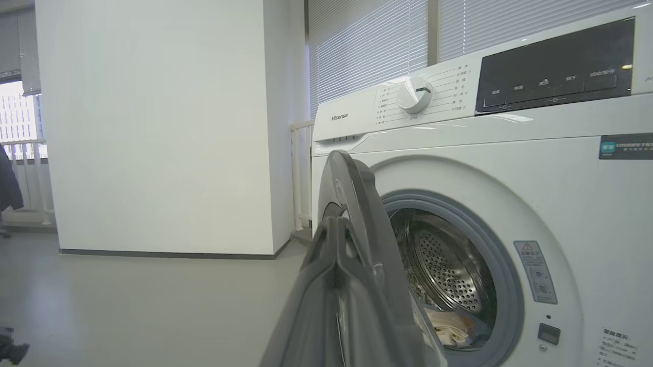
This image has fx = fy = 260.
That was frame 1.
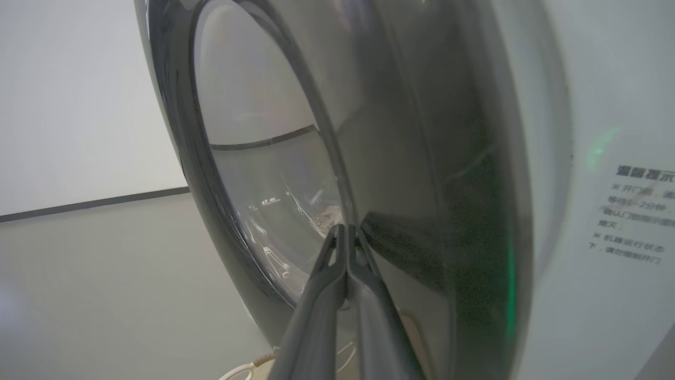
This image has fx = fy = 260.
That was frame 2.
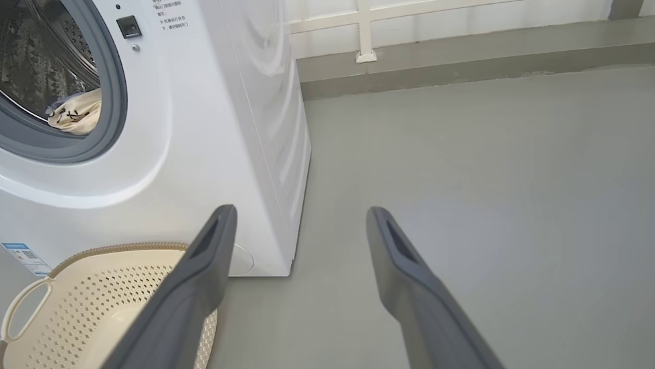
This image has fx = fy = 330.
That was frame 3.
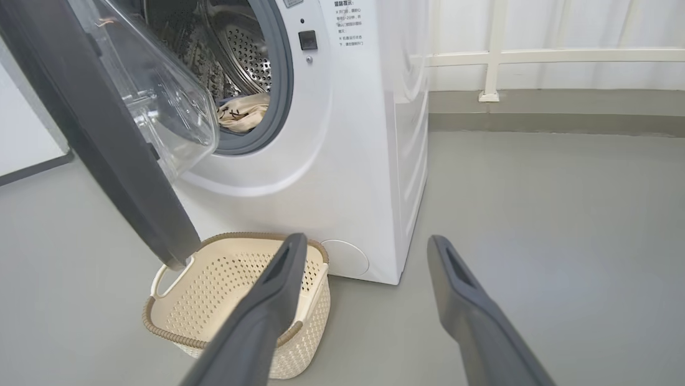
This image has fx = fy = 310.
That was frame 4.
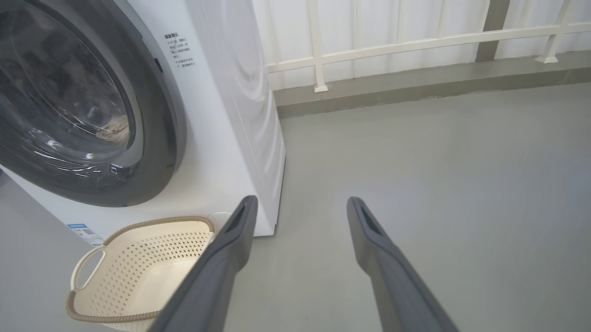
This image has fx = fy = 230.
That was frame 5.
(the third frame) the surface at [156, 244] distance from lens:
0.53 m
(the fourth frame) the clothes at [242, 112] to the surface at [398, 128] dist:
0.29 m
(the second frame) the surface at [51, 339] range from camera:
0.66 m
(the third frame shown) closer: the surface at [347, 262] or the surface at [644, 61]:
the surface at [347, 262]
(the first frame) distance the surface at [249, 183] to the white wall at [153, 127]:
0.67 m
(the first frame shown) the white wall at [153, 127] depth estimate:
1.51 m
